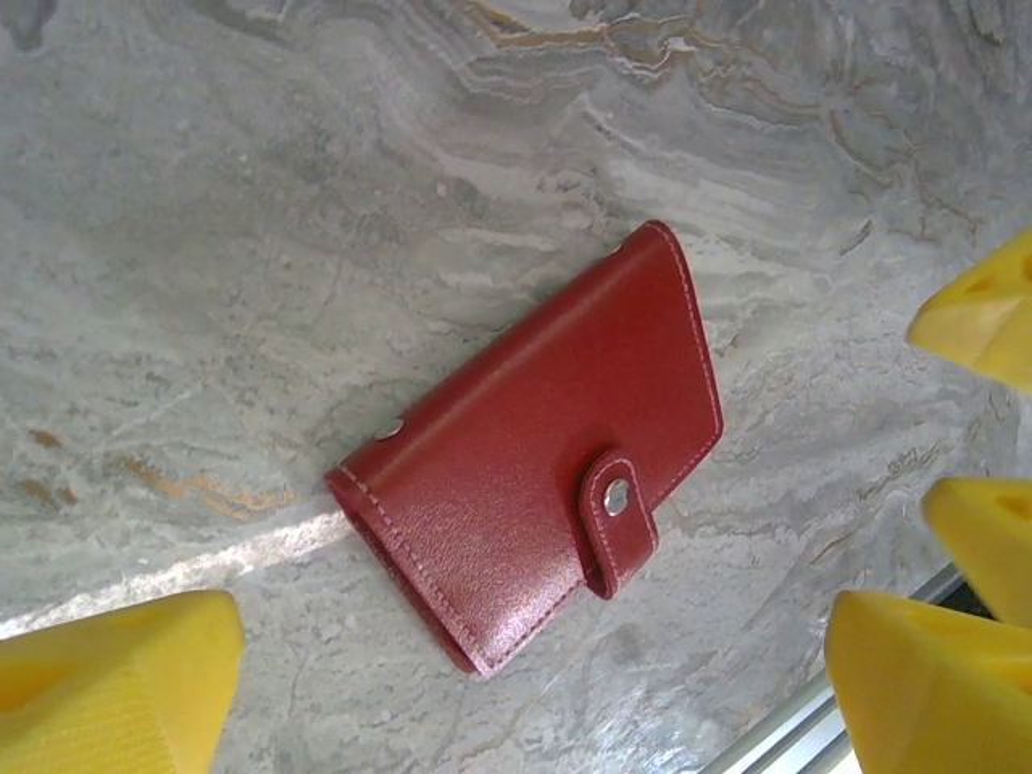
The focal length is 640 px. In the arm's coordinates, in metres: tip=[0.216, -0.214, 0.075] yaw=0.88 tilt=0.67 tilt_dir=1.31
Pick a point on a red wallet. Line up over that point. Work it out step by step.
Red wallet: at (510, 492)
Going straight down, the gripper lands at: (394, 519)
Gap right in the picture ≈ 0.029 m
Gap up in the picture ≈ 0.001 m
Picture right, in the arm's axes = (cos(yaw), sin(yaw)) = (cos(0.88), sin(0.88)) = (0.637, 0.771)
Picture up, in the arm's axes = (-sin(yaw), cos(yaw)) = (-0.771, 0.637)
Move = gap right × picture right + gap up × picture up = 0.029 × (0.637, 0.771) + 0.001 × (-0.771, 0.637) = (0.018, 0.023) m
Goal = tip + move = (0.216, -0.214) + (0.018, 0.023) = (0.234, -0.191) m
Distance to move = √(0.018² + 0.023²) = 0.029 m
Lined up before the move (within 0.02 m)? 0.029 ≥ 0.02, so no
